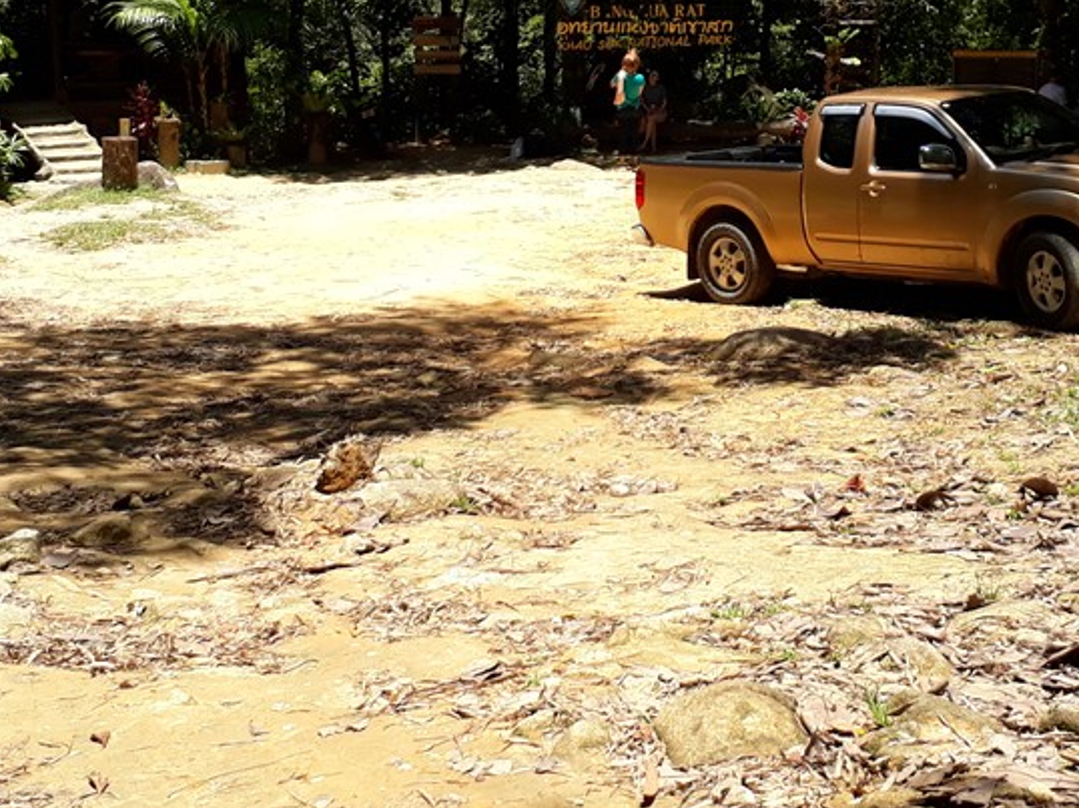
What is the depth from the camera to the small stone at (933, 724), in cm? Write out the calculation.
Opposite edges: (868, 736), (1001, 726)
Real span parallel to the image plane ≈ 34.4 cm
Apparent span = √((1001 - 868)² + (736 - 726)²) = 133 px
Focal length ≈ 1770 px
Depth = focal length · real span / apparent span = 1770 · 34.4 / 133 = 457.8 cm
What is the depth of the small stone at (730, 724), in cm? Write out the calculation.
Opposite edges: (655, 733), (796, 711)
Real span parallel to the image plane ≈ 37.0 cm
Apparent span = √((796 - 655)² + (733 - 711)²) = 143 px
Depth = focal length · real span / apparent span = 1770 · 37.0 / 143 = 458.0 cm
